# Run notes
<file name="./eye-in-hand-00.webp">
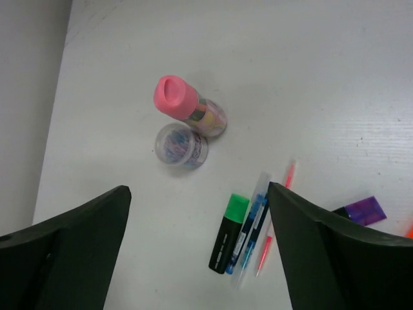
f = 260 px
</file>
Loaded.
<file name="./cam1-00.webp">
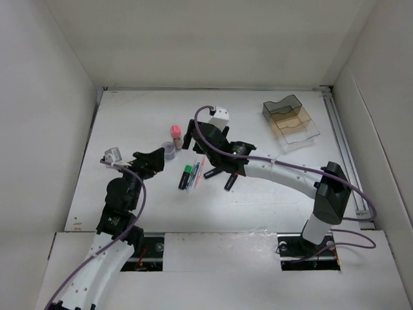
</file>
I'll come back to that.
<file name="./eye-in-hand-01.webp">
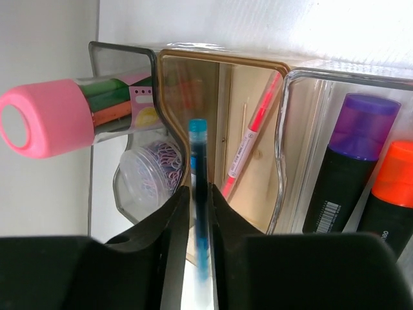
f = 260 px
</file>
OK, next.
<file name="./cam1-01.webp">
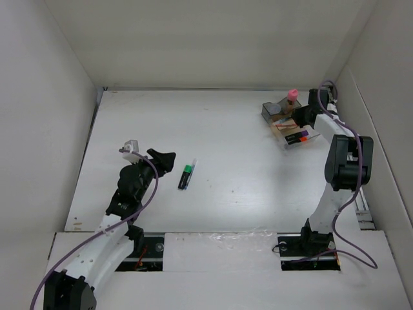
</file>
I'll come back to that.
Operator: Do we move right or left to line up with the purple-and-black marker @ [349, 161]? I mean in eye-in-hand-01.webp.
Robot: right
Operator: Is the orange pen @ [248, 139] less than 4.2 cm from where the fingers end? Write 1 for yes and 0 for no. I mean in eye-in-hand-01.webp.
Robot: 0
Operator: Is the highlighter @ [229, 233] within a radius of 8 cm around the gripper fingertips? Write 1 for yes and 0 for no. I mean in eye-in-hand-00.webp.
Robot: 0
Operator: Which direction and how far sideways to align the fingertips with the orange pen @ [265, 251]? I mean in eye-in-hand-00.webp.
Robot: 7.7 cm right
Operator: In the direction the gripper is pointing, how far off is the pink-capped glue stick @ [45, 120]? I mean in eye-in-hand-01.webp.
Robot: 2.0 cm
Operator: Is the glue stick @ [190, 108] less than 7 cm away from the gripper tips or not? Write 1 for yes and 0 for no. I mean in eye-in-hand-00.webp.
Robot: 0
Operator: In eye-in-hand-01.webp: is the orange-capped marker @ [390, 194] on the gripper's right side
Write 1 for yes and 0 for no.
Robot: 1
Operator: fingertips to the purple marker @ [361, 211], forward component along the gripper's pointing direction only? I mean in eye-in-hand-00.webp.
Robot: 4.7 cm
